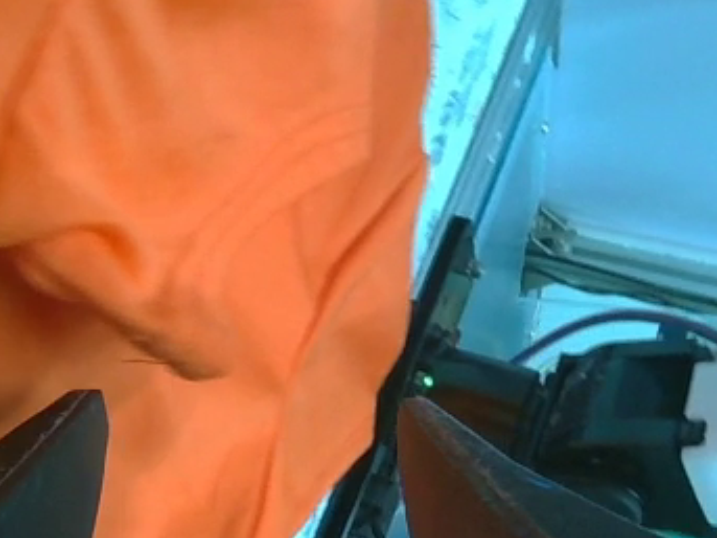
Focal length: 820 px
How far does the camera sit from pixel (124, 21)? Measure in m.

approximately 0.145 metres

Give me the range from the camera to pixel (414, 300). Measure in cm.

approximately 43.6 centimetres

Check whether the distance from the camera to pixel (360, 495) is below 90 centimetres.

yes

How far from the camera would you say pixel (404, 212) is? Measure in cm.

approximately 31.2 centimetres

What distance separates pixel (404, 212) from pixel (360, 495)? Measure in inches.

approximately 6.1 inches

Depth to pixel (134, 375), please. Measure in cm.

approximately 18.6 centimetres

